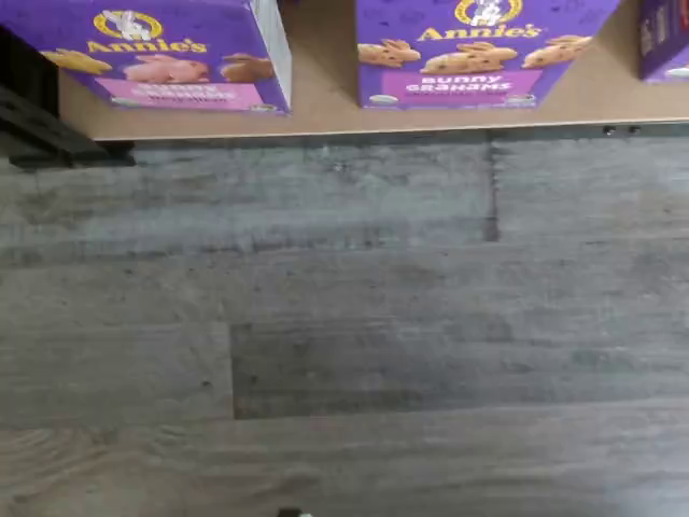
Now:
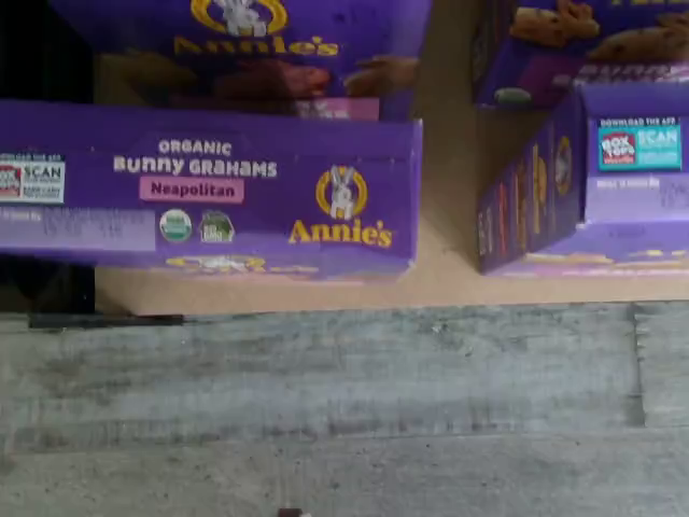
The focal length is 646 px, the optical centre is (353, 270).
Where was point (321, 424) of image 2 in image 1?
[246, 244]
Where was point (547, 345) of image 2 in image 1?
[425, 180]
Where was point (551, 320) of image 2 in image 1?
[429, 161]
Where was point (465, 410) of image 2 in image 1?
[360, 231]
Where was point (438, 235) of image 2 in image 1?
[329, 77]
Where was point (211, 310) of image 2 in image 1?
[151, 136]
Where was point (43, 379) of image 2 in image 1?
[22, 210]
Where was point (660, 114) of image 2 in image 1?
out of view
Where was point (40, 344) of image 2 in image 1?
[19, 182]
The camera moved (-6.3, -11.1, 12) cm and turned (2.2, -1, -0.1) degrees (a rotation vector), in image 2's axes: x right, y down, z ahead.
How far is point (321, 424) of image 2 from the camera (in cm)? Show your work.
Same point in image 1: (246, 244)
Lens distortion: small
Corrected for the turn = (246, 244) rotated by (-2.2, 1, 0.1) degrees = (258, 269)
Parallax in y = 269 - 424 = -155 px
Pixels from centre = 269 - 270 = -1 px
Depth = (focal length * move down - pixels from centre * move ahead) / parallax = (646 * (-11.1) - (-1) * 12) / (-155) = (-7170.6 - (-12)) / (-155) = -7158.6 / (-155) = 46.2 cm
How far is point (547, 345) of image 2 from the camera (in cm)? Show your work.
Same point in image 1: (425, 180)
Lens distortion: small
Corrected for the turn = (425, 180) rotated by (-2.2, 1, 0.1) degrees = (436, 205)
Parallax in y = 205 - 345 = -140 px
Pixels from centre = 205 - 270 = -65 px
Depth = (focal length * move down - pixels from centre * move ahead) / parallax = (646 * (-11.1) - (-65) * 12) / (-140) = (-7170.6 - (-780)) / (-140) = -6390.6 / (-140) = 45.6 cm
